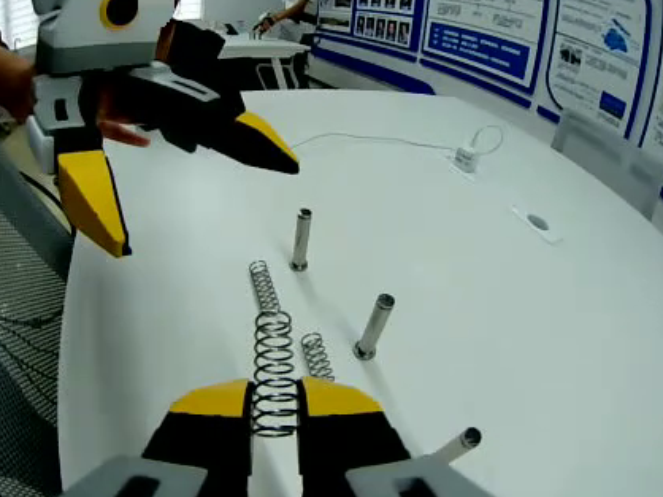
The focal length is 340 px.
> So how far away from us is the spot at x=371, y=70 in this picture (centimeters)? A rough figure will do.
329
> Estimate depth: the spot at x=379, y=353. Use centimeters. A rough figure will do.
24
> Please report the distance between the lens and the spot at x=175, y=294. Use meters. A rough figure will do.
0.25
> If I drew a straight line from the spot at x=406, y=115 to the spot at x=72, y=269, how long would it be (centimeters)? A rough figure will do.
78
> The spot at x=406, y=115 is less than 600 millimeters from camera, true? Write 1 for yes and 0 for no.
0
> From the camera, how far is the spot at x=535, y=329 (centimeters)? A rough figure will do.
28
